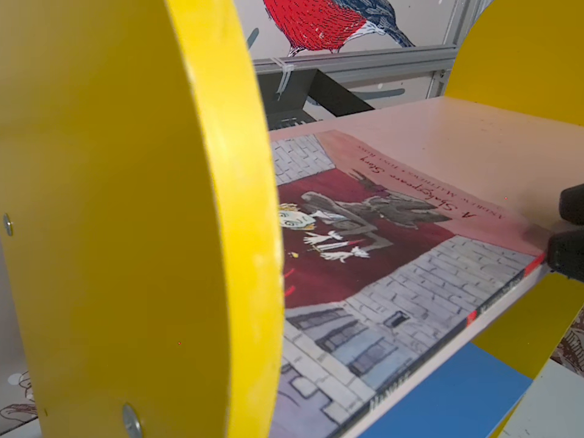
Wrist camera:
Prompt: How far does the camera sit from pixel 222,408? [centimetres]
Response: 7.1

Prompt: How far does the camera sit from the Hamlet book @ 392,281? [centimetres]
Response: 17.1

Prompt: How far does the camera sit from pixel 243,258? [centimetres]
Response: 6.3

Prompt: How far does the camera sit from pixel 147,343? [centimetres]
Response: 8.8

